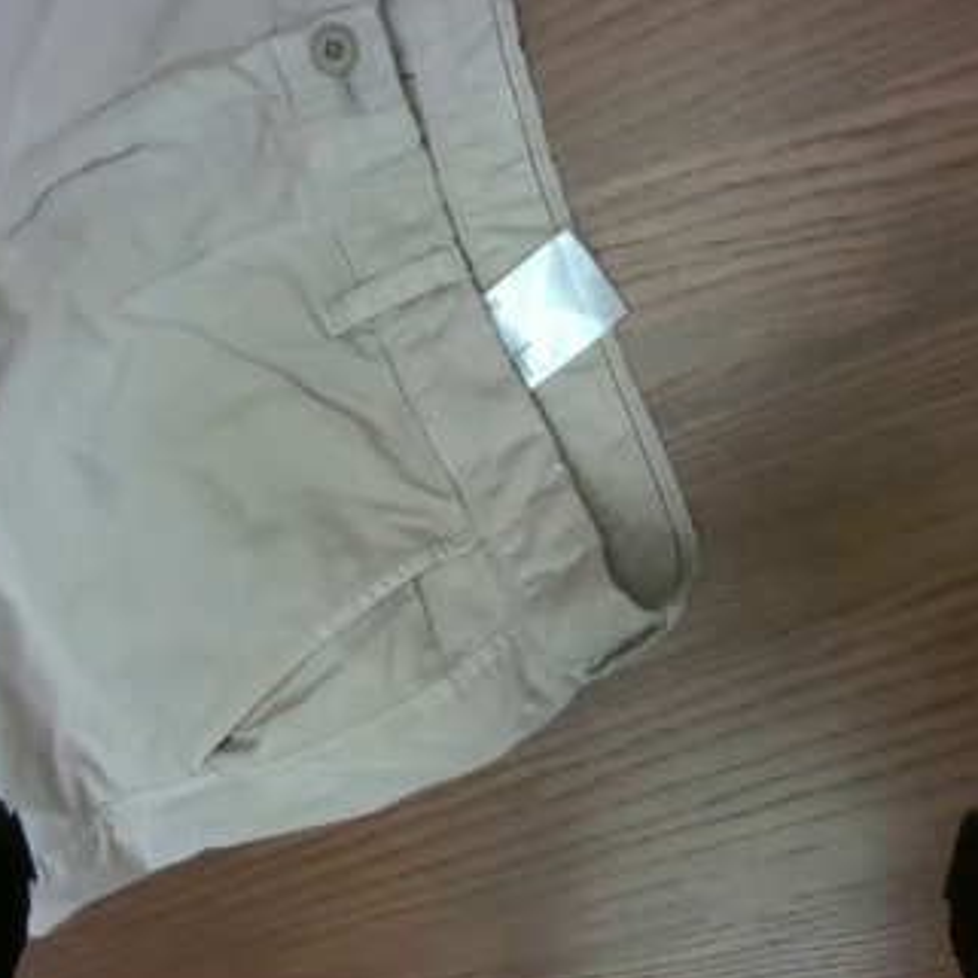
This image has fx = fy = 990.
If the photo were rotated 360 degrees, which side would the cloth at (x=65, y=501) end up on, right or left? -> Left.
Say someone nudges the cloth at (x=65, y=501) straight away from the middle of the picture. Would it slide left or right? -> Left.
